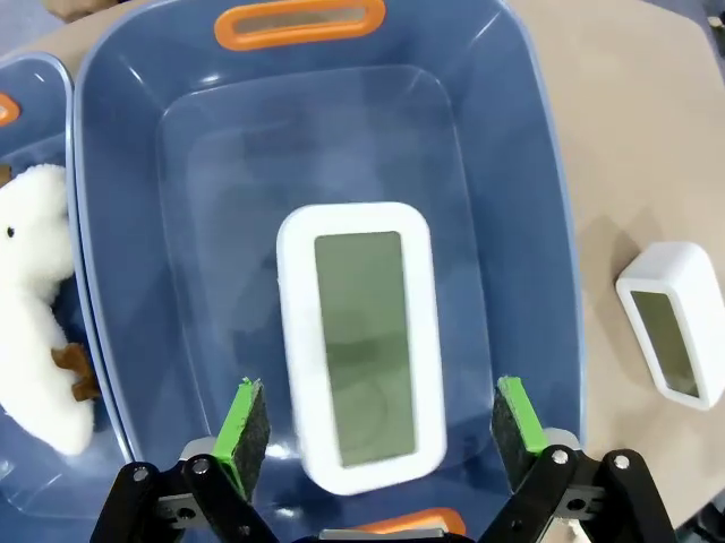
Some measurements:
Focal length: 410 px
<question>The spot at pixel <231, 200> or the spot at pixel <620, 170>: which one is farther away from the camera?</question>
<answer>the spot at pixel <620, 170></answer>
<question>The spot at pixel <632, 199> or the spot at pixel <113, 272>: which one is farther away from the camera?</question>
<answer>the spot at pixel <632, 199></answer>
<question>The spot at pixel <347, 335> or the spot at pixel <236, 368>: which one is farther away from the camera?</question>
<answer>the spot at pixel <236, 368></answer>
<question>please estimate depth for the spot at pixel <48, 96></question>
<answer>15.5 centimetres</answer>
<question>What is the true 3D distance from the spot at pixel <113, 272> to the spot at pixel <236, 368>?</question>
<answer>10.1 centimetres</answer>
